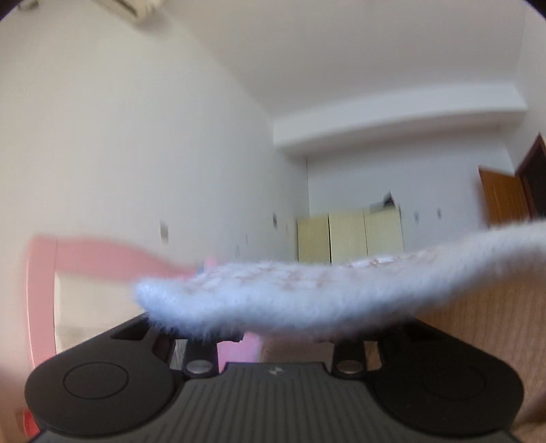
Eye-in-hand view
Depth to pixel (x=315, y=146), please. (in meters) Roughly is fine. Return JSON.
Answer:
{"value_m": 2.53}
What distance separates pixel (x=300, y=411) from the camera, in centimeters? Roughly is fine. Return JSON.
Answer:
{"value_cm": 5}
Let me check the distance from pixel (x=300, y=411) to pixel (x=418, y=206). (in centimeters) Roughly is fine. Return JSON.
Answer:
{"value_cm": 297}
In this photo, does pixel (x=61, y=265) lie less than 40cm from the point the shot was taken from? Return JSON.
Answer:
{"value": false}
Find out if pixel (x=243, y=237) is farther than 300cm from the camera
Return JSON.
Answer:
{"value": false}
